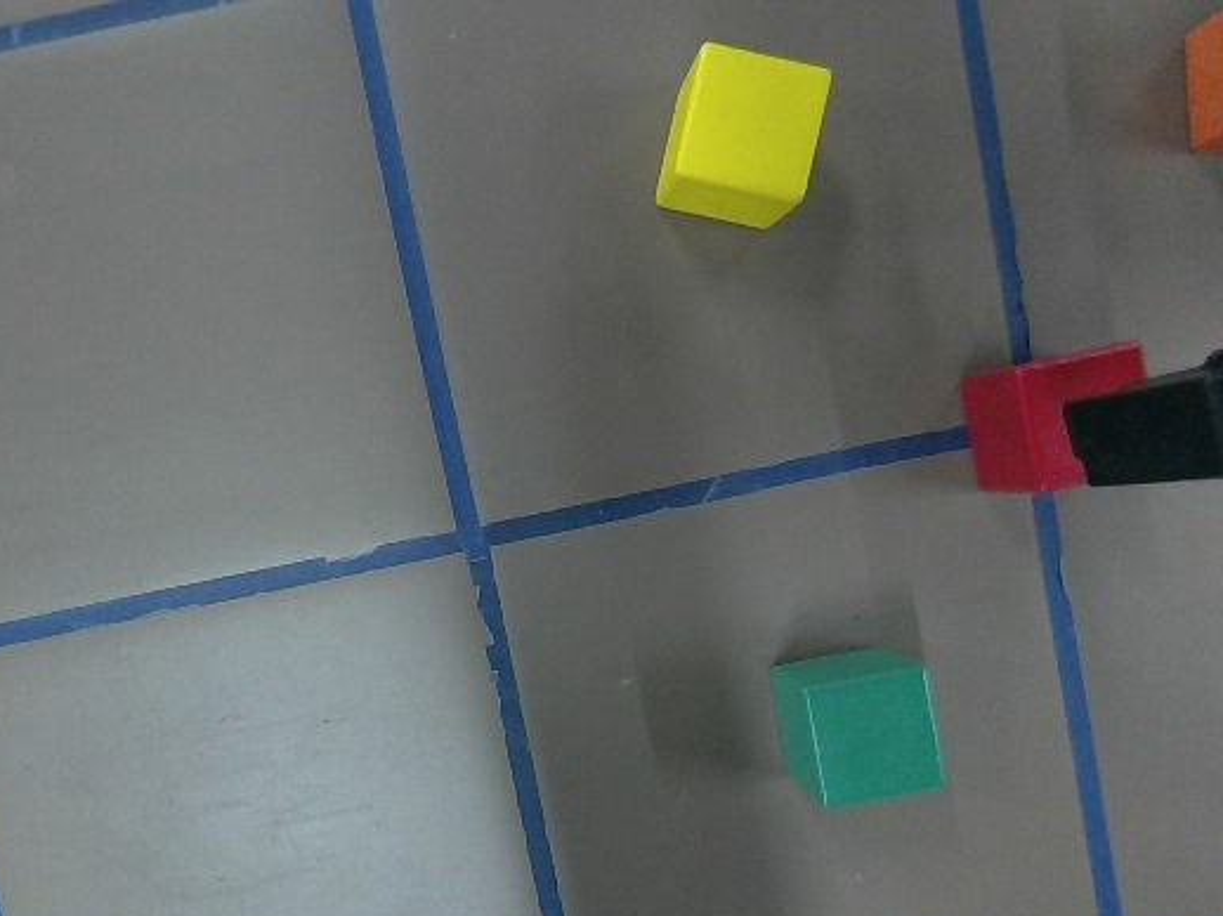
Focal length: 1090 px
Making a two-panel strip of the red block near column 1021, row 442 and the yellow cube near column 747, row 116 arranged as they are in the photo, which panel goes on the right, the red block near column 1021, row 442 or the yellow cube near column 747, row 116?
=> the red block
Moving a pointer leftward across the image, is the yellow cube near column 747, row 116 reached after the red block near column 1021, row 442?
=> yes
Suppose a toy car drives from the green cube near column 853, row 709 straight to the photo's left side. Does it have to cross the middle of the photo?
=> yes
